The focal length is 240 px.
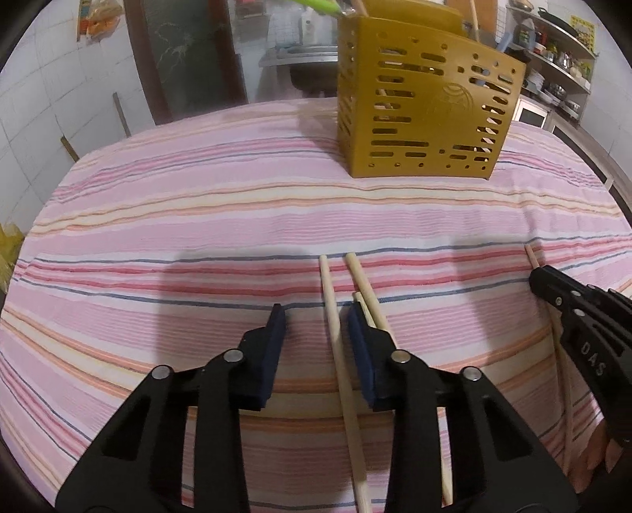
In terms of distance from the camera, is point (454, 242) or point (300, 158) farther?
point (300, 158)

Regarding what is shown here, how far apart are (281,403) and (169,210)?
164mm

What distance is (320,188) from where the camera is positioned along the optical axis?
17.8cm

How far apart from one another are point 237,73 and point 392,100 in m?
1.407

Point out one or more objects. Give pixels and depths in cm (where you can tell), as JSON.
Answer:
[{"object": "yellow slotted utensil holder", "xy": [427, 111], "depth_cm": 14.4}, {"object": "yellow bag", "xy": [8, 253]}]

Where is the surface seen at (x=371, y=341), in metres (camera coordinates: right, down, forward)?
(0.021, 0.034, 0.086)

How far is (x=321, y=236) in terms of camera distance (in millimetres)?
151

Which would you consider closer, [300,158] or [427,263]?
[427,263]

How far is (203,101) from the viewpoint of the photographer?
1.183 m

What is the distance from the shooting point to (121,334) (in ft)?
0.362

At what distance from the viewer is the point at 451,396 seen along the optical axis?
0.062 metres

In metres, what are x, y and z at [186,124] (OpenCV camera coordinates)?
(-0.184, -0.181, 0.277)

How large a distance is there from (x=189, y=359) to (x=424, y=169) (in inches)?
8.67

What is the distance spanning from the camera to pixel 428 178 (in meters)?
0.189

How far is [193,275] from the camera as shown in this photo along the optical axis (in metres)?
0.136

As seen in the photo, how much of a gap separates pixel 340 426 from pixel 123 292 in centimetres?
15.7

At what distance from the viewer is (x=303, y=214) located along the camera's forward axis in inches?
6.41

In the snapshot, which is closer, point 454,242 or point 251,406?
point 251,406
